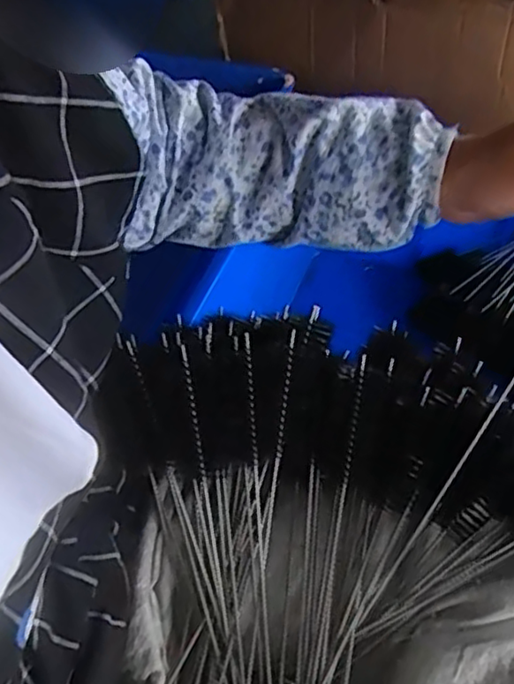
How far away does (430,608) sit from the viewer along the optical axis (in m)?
0.412

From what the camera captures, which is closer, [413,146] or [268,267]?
[413,146]

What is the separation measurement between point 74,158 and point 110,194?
2.7cm

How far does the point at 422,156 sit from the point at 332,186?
0.166 ft

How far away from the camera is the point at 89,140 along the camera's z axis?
294 mm

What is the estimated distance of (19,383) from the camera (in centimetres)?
20.2

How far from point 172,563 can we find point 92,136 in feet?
0.918

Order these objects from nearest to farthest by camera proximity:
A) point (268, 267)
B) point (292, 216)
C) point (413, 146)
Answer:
point (413, 146) → point (292, 216) → point (268, 267)

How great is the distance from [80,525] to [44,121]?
0.777 ft

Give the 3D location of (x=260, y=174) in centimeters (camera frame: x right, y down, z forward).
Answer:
(0.2, -9.8, 37.2)

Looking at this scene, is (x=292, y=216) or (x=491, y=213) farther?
(x=292, y=216)

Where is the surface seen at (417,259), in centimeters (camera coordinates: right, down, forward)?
(24.2, -12.6, 96.1)

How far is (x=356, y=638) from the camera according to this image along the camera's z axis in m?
0.409

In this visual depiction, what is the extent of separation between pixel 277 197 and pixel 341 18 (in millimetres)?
764

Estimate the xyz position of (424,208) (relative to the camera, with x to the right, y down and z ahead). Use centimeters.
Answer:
(9.3, -7.4, 35.1)

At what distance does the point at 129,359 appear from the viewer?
397mm

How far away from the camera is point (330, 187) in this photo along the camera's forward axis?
35.3cm

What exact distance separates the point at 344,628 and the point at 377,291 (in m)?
0.646

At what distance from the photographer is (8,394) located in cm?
19.8

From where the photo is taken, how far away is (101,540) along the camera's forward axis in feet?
1.303

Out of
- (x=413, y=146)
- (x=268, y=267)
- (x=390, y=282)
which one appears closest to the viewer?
(x=413, y=146)

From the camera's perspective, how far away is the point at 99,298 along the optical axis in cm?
34.0

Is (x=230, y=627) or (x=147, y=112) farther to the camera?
(x=230, y=627)
